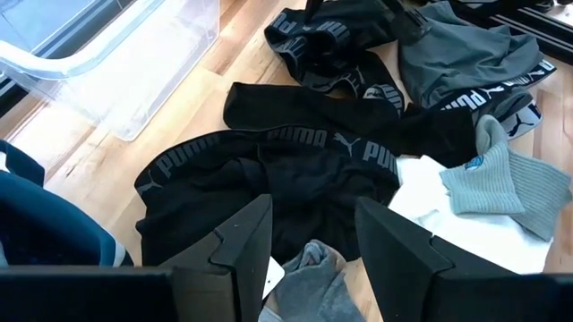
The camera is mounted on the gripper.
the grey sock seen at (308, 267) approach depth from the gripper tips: 5.5 inches
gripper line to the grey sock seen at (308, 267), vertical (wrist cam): 5.6 inches down
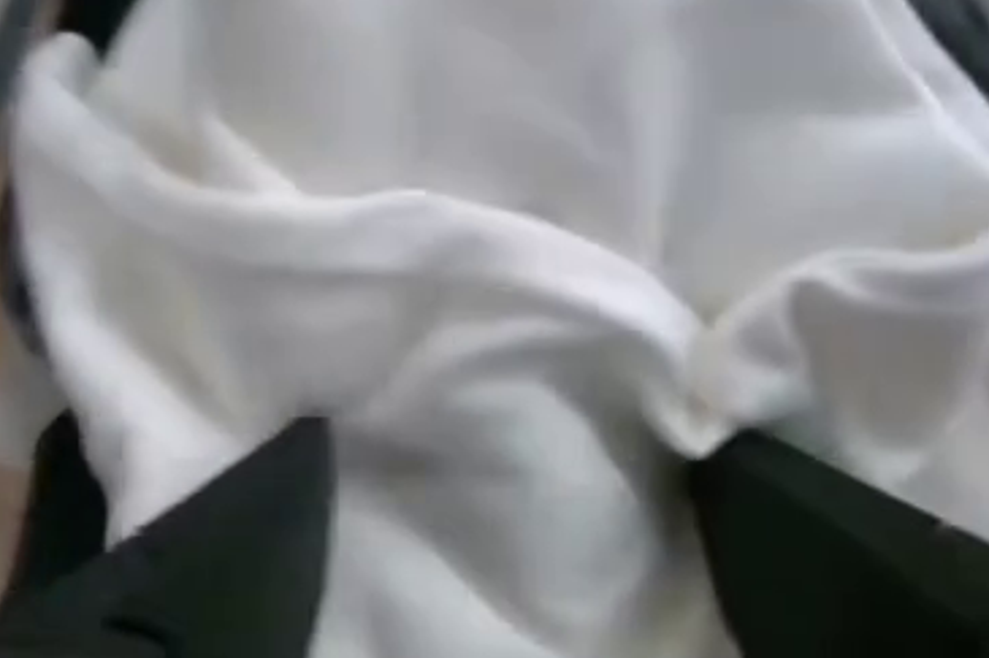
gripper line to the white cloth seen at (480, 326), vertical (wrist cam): 0.7 inches up
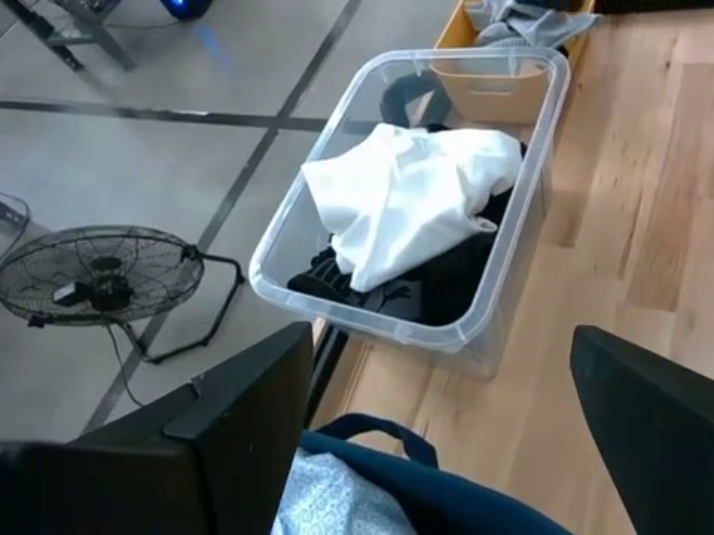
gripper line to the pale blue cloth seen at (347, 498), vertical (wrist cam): 6.5 inches down
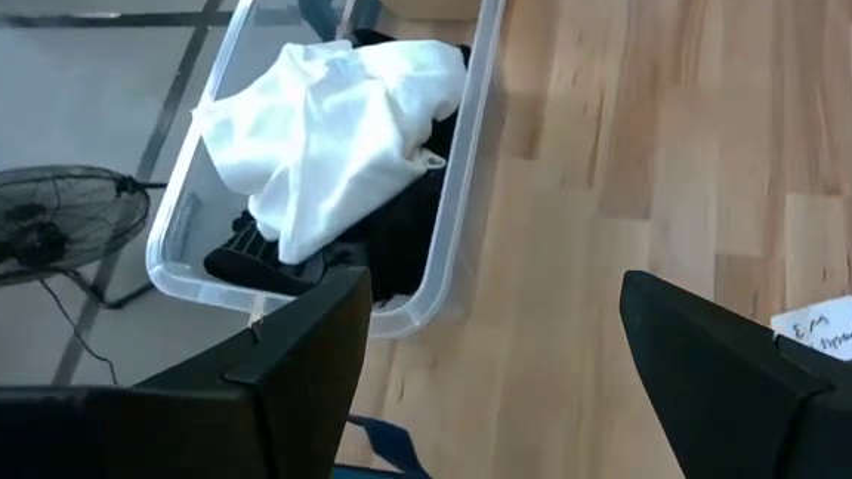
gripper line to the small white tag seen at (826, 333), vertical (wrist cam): 4.5 inches down
